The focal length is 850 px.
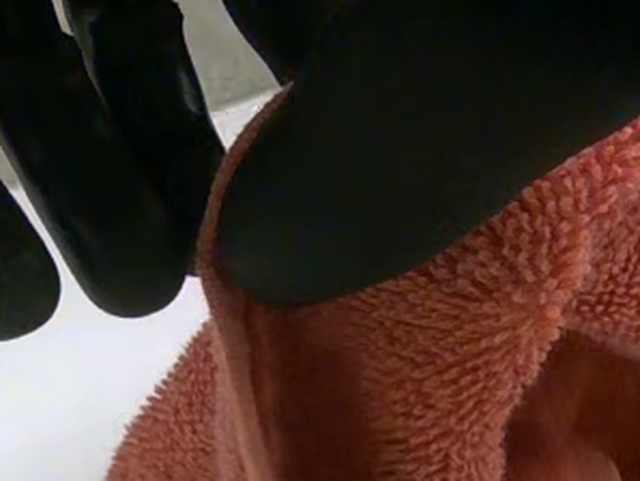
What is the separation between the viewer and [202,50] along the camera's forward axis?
2.309 ft

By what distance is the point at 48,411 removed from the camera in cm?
37.6

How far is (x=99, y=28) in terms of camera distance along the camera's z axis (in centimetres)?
14.0

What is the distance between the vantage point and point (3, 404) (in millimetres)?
388

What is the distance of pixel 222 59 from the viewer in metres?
0.712

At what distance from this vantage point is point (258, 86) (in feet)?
2.404
